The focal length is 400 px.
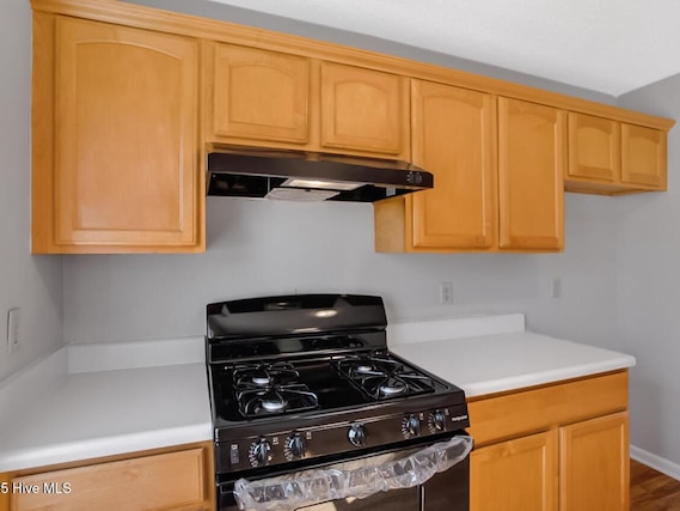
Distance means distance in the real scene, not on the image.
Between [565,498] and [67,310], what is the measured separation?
7.00ft

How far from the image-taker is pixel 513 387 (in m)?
1.49

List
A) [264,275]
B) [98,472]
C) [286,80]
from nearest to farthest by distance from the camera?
[98,472] < [286,80] < [264,275]

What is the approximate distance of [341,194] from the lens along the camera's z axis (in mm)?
1831

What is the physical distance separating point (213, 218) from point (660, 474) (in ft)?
10.0

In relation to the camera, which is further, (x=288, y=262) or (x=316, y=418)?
(x=288, y=262)

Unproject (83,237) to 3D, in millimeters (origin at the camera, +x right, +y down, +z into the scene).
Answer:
(-837, -59, 1311)

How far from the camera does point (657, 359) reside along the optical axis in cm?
252

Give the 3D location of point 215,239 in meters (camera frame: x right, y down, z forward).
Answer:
(-0.55, -0.07, 1.76)

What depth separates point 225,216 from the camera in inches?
69.8

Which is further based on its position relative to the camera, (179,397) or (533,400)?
(533,400)

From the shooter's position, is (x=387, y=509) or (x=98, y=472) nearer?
(x=98, y=472)

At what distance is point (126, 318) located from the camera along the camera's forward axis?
5.37 feet

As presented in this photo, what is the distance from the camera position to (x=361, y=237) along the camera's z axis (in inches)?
79.1

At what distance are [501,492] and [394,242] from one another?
107 cm

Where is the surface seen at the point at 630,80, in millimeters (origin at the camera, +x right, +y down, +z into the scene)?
(1857, -1116, 2514)

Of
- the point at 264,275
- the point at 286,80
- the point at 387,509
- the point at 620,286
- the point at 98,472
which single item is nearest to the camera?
the point at 98,472

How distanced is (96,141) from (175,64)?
1.24 ft

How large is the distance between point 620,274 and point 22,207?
328cm

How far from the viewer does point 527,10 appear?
5.76 feet

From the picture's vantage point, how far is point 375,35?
2030 mm

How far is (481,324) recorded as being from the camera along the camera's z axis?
224 centimetres

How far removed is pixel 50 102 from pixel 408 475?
162 cm
